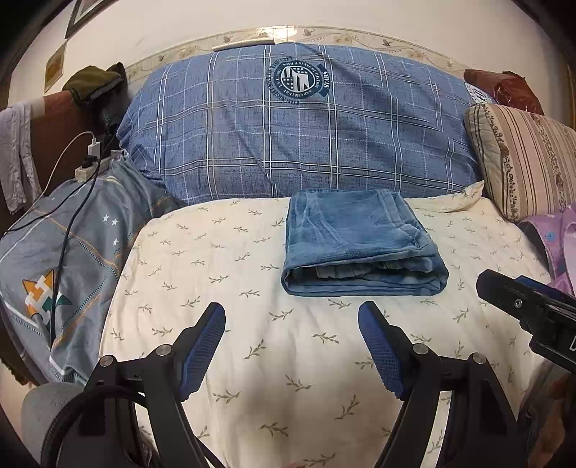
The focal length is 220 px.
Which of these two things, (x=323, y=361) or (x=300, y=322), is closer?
(x=323, y=361)

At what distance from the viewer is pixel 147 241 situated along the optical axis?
1.196 feet

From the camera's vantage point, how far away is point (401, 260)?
229 millimetres

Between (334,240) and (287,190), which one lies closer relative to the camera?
(334,240)

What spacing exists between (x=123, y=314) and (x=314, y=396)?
0.827ft

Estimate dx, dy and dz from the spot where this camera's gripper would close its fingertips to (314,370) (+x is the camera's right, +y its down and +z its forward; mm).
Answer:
(23, 82, 52)

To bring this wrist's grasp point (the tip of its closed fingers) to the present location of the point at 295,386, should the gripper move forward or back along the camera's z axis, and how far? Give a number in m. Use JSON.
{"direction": "forward", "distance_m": 0.039}

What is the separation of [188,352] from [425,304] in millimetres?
267

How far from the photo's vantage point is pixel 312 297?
25.5 centimetres

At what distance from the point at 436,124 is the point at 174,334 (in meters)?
0.694

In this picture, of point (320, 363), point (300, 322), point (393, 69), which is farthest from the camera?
point (393, 69)

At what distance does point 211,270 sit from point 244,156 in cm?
30.5

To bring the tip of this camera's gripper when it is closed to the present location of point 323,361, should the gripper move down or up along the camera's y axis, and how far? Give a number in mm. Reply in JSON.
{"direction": "down", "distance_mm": 77}

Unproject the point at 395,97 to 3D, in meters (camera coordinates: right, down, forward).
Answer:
(0.260, -0.362, 0.418)

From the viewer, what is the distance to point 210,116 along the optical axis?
46.4 centimetres

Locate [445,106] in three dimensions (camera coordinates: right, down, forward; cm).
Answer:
(42.6, -37.8, 41.3)

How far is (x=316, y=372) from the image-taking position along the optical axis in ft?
0.595

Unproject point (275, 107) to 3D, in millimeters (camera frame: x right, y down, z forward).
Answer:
(-36, -323, 458)

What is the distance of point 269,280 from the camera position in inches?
10.89

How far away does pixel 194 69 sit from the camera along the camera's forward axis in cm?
43.5

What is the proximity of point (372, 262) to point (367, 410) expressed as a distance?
5.90 inches

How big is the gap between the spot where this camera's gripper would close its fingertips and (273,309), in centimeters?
11.7

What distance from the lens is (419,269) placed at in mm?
229

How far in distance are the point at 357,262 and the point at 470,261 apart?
23.6 cm

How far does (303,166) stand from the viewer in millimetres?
485

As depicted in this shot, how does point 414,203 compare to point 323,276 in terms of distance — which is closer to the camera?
point 323,276

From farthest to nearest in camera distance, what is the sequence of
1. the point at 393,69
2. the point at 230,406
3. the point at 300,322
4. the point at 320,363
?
the point at 393,69 > the point at 300,322 > the point at 320,363 > the point at 230,406
